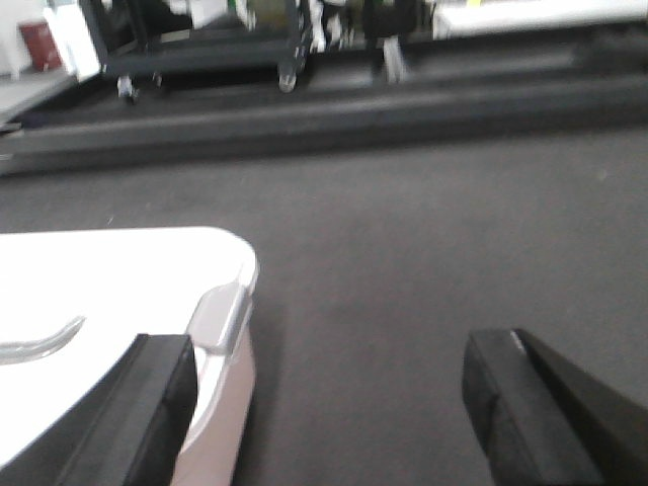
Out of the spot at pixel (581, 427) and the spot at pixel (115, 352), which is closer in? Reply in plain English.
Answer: The spot at pixel (581, 427) is in front.
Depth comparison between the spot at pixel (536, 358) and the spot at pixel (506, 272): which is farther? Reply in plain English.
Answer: I think the spot at pixel (506, 272).
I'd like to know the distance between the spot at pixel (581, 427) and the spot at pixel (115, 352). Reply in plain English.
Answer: Roughly 40.8 cm.
